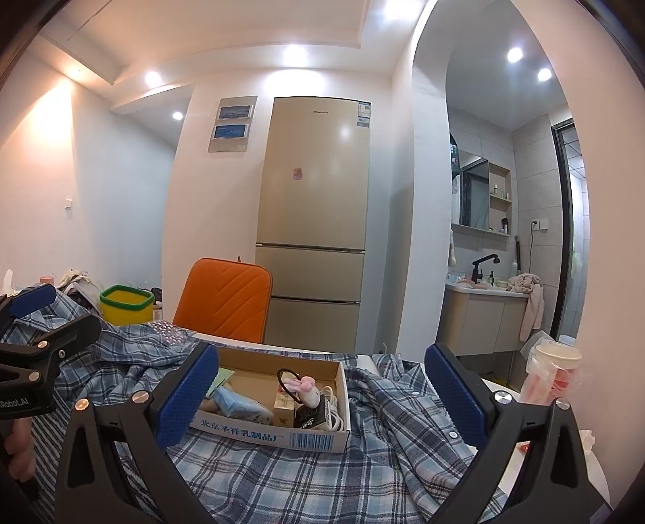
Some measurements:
[request] How far does the small pink-and-white plush toy near (306,389) sit from the point at (465,268)? In metres, please.
[reply] It comes to 1.783 m.
[request] Which is farther away in this picture, the small pink-and-white plush toy near (306,389) or the point at (234,293)?
[reply] That's the point at (234,293).
[request] In this photo, does the point at (432,73) lie less than 0.77 m from the point the shot was taken from?
[reply] No.
[request] Which is closer: the point at (316,280), the point at (194,198)?
[reply] The point at (316,280) is closer to the camera.
[request] Who's closer to the camera, the point at (465,268) or the point at (168,121)?
[reply] The point at (465,268) is nearer the lens.
[request] What's the length of the vector from the point at (316,280) to the point at (234,293)? In metres, please.
[reply] It's about 0.572 m.
[request] Range to the point at (354,173)? In metres, please.
[reply] It's 1.129 m away.
[request] Length of the straight line joining the point at (194,198) and the point at (168,121)? In metres, please.
[reply] Approximately 1.671 m.
